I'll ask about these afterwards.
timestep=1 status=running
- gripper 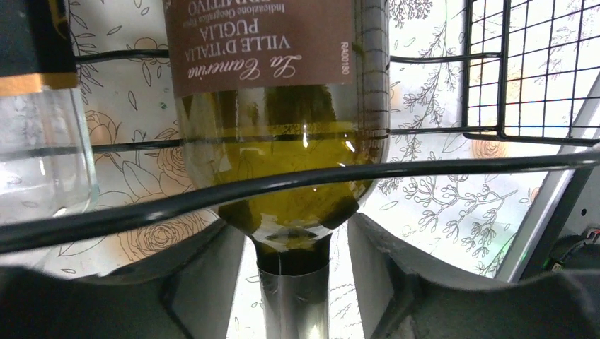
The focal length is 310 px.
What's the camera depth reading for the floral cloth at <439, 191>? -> 0.204 m.
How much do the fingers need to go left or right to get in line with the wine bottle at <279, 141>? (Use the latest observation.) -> Left 0.003 m.
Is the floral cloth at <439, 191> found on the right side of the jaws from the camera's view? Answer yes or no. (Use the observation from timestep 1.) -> Yes.
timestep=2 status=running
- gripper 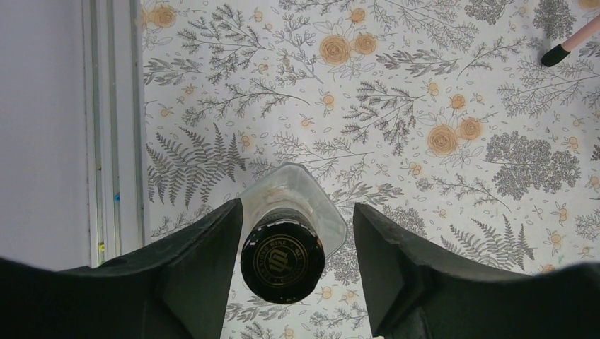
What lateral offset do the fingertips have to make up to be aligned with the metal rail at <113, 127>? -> Left 0.238 m.
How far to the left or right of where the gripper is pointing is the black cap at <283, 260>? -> Left 0.004 m.
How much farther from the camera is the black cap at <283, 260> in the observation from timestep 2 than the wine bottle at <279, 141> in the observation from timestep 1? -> 0.021 m.
